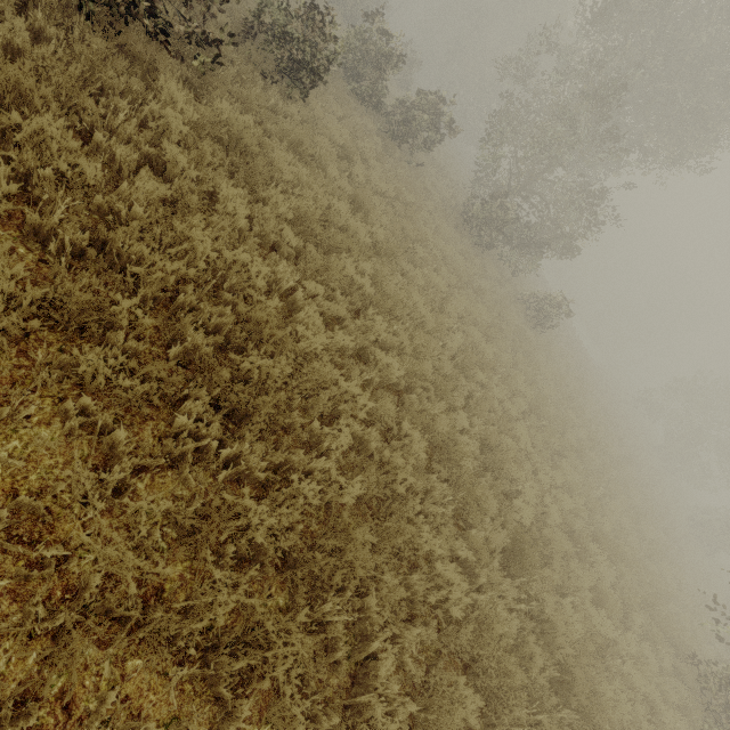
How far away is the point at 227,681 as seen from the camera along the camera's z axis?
2.59 m

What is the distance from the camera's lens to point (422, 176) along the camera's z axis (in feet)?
59.3

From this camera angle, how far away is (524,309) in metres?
19.9

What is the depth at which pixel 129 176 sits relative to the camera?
4.74 meters

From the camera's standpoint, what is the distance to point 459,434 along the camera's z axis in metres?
7.25

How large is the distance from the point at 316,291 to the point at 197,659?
187 inches

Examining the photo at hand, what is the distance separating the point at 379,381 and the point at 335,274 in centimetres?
201

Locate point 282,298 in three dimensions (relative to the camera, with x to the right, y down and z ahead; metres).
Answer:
(-1.32, -1.06, 5.80)

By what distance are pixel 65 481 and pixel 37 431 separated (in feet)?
1.47

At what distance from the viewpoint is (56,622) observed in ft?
7.21

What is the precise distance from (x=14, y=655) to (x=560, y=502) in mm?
9604

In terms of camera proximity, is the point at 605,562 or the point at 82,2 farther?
the point at 605,562

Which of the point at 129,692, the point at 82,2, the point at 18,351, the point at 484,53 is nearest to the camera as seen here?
the point at 129,692

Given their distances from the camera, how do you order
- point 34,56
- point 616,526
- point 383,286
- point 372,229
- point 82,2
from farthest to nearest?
1. point 616,526
2. point 372,229
3. point 383,286
4. point 82,2
5. point 34,56

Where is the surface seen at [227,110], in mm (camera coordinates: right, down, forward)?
(-2327, -4316, 6180)

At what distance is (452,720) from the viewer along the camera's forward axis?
11.9 feet

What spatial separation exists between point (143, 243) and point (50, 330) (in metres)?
1.35

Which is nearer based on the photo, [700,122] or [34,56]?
[34,56]

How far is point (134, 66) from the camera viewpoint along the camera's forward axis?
556cm

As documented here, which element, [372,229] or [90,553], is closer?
[90,553]
